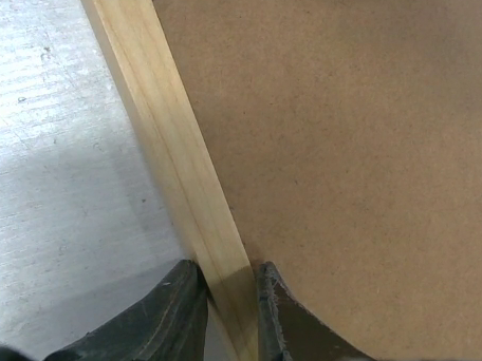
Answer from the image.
How far must you still advance to be level with the brown fibreboard backing seen at x=443, y=101, in metres? Digits only. Answer: 0.069
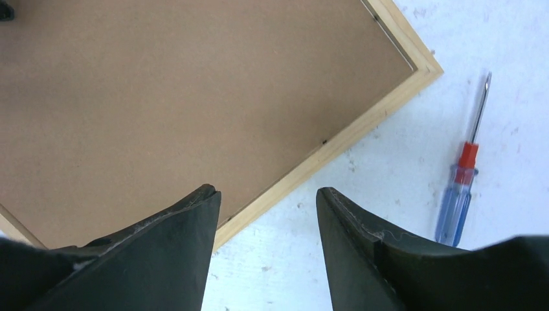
How far must you still advance to be level with the screwdriver seen at x=456, y=200, in metres? Digits only. Answer: 0.052
